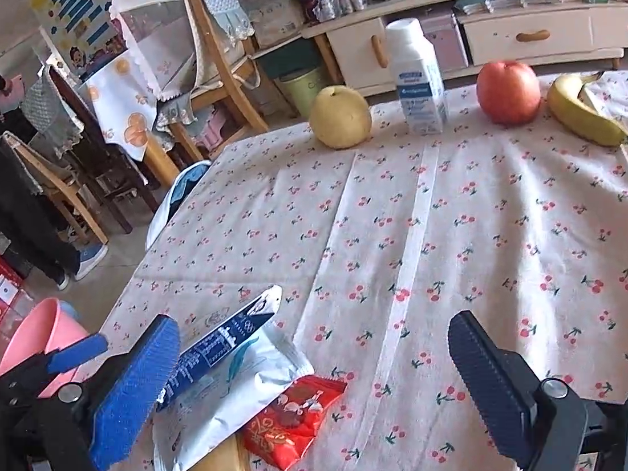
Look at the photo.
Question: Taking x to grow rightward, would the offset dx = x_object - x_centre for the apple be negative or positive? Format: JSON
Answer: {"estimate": "positive"}

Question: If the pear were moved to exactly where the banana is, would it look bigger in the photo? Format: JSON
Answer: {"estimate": "yes"}

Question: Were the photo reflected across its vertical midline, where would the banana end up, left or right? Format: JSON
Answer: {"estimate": "left"}

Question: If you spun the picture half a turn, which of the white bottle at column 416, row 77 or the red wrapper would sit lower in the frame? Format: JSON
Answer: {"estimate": "the white bottle"}

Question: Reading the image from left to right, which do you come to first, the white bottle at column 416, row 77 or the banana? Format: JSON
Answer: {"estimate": "the white bottle"}

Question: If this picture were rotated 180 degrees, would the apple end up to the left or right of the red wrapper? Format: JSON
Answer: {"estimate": "left"}

